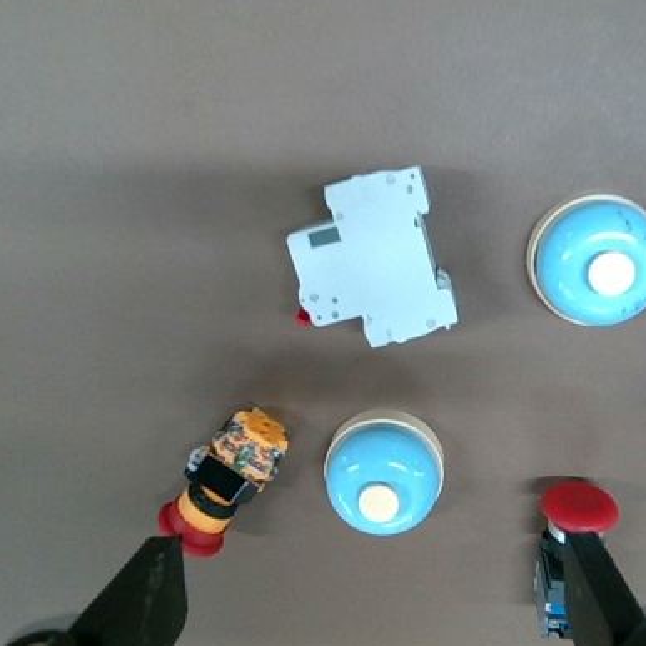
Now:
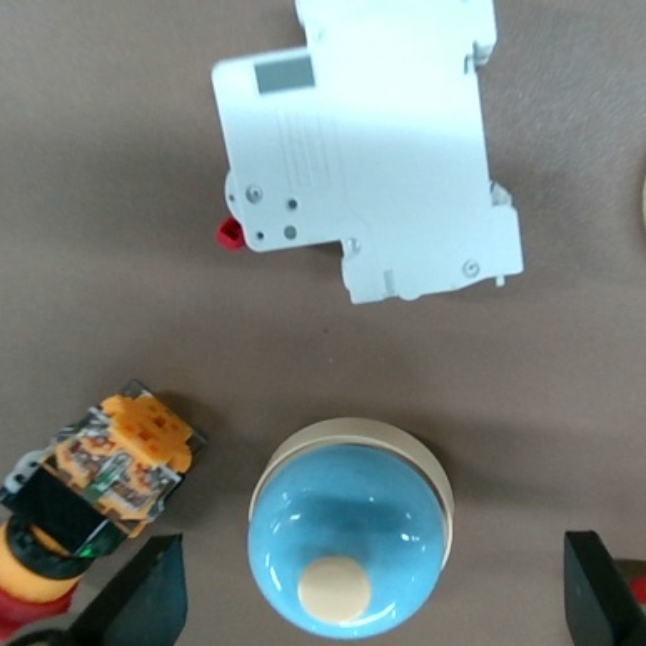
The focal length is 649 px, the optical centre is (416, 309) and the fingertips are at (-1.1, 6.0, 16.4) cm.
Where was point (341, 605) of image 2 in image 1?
[383, 515]
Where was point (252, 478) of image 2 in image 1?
[323, 448]
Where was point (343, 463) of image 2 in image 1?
[376, 434]
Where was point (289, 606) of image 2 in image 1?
[354, 518]
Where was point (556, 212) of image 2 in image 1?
[479, 279]
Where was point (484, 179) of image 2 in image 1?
[432, 278]
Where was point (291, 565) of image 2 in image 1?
[352, 495]
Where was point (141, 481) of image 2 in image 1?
[264, 457]
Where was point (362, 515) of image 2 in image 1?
[390, 462]
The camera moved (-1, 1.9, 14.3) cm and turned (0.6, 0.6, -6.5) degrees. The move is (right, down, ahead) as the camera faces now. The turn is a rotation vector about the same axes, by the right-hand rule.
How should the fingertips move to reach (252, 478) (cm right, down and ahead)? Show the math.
Same point in image 1: (323, 448)
Lens distortion: small
With the camera's turn undone = (323, 448) rotated by (-0.6, -0.6, 6.5) degrees = (300, 443)
Shift in x = 300 − 252 = 48 px
Pixels from centre = 300 − 416 = -116 px
Depth = (focal length × move right − pixels from centre × move ahead) / shift = (649 × (-1) − (-116) × 14.3) / 48 = (-649 − (-1658.8)) / 48 = 1009.8 / 48 = 21.0 cm
Right of the camera = (x − centre x) × depth / focal length = (252 − 416) × 21.0 / 649 = -5.3 cm
Down from the camera = (y − centre y) × depth / focal length = (478 − 309) × 21.0 / 649 = 5.5 cm
Offset = (right, down, depth) − fingertips = (-5.3, 5.5, 21.0) − (-1.1, 6.0, 16.4) = (-4.2, -0.5, 4.6) cm
Would closing now pinch that exact spot? no
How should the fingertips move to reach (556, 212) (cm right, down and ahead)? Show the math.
Same point in image 1: (479, 279)
Lens distortion: small
With the camera's turn undone = (479, 279) rotated by (-0.6, -0.6, 6.5) degrees = (475, 293)
Shift in x = 475 − 556 = -81 px
Pixels from centre = 475 − 416 = 59 px
Depth = (focal length × move right − pixels from centre × move ahead) / shift = (649 × (-1) − 59 × 14.3) / (-81) = (-649 − 843.7) / (-81) = -1492.7 / (-81) = 18.4 cm
Right of the camera = (x − centre x) × depth / focal length = (556 − 416) × 18.4 / 649 = 4.0 cm
Down from the camera = (y − centre y) × depth / focal length = (212 − 309) × 18.4 / 649 = -2.8 cm
Offset = (right, down, depth) − fingertips = (4.0, -2.8, 18.4) − (-1.1, 6.0, 16.4) = (5.1, -8.8, 2.0) cm
Would closing now pinch that exact spot? no
